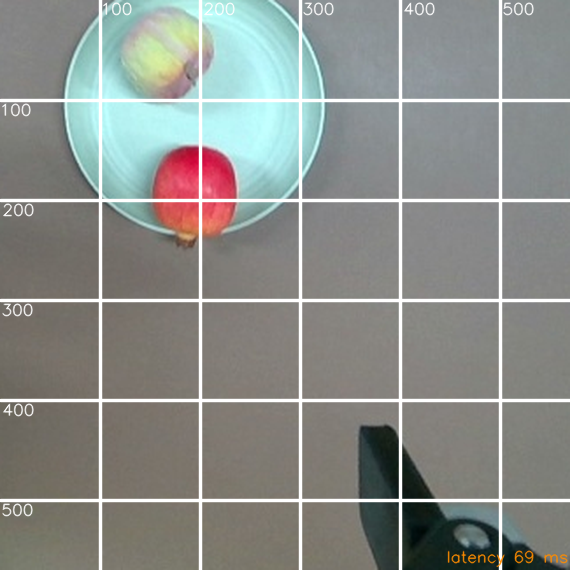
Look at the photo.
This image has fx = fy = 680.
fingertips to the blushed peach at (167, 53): 0.41 m
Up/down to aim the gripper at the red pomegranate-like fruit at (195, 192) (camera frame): up
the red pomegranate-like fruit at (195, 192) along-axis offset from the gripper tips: 0.39 m
